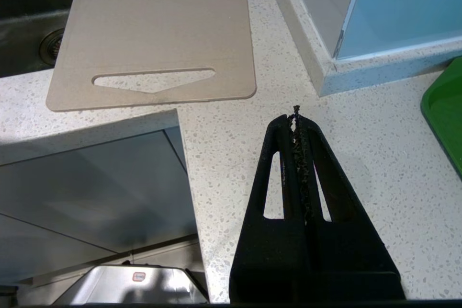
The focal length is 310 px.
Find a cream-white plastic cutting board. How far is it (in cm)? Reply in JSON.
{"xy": [158, 18], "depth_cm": 41.1}
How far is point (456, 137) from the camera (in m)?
0.348
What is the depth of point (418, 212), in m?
0.299
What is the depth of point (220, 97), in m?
0.355
